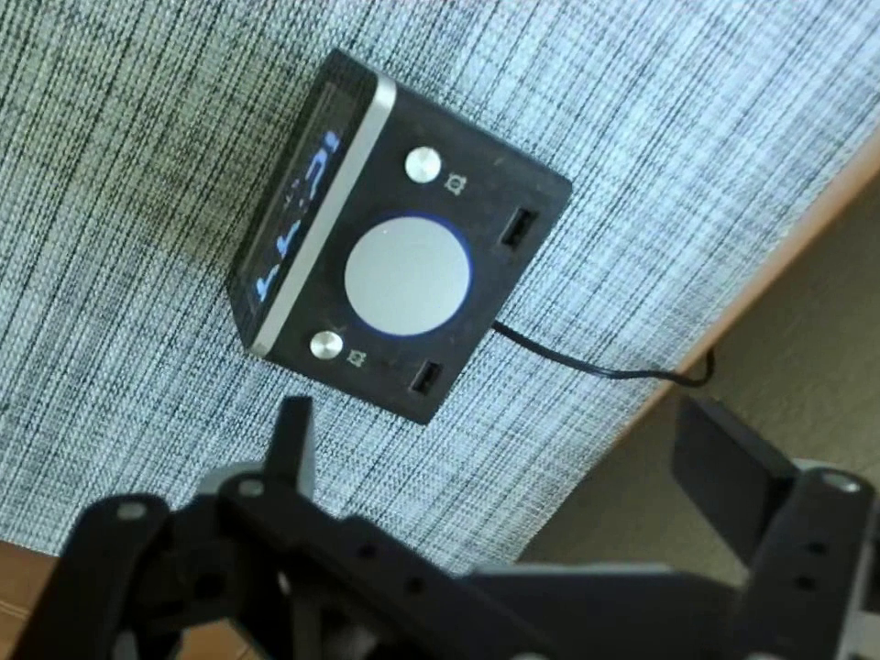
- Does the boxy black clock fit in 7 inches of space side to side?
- yes
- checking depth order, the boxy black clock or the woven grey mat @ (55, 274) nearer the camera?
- the boxy black clock
